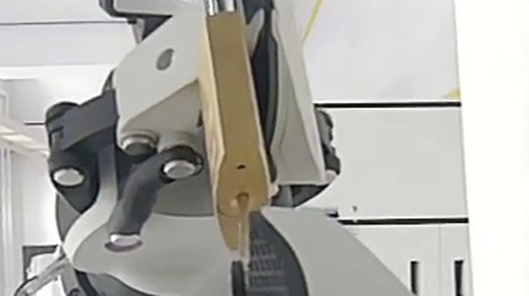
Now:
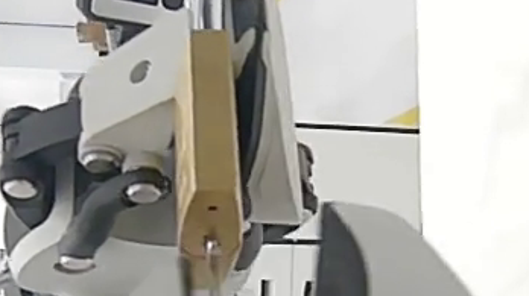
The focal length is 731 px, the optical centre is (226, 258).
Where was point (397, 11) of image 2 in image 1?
out of view
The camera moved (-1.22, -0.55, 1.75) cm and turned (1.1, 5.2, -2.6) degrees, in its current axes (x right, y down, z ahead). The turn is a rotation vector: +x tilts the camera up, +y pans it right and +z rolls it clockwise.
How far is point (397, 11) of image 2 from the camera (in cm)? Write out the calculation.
Match in image 1: out of view, so can't triangulate
Depth ~ 279.6 cm
